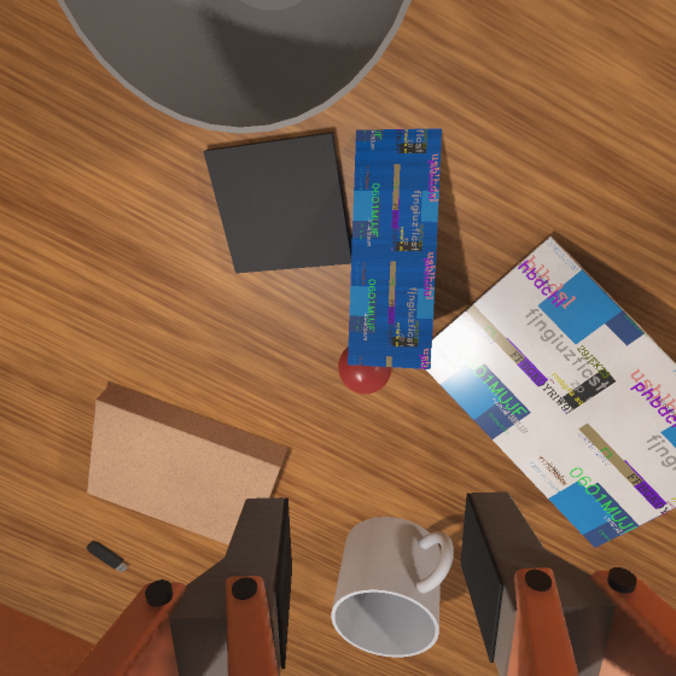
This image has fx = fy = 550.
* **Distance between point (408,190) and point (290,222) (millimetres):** 84 mm
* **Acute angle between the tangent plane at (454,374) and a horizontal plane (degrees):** 16°
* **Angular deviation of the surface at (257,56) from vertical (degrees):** 49°
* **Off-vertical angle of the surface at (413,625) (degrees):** 0°
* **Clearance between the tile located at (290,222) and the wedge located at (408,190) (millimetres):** 5 mm
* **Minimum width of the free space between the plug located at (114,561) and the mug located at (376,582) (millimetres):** 256 mm
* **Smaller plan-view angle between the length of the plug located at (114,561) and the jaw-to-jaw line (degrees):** 43°
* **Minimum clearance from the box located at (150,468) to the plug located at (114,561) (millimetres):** 107 mm
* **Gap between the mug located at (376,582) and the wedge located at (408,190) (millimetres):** 189 mm
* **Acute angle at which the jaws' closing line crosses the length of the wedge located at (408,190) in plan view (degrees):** 88°
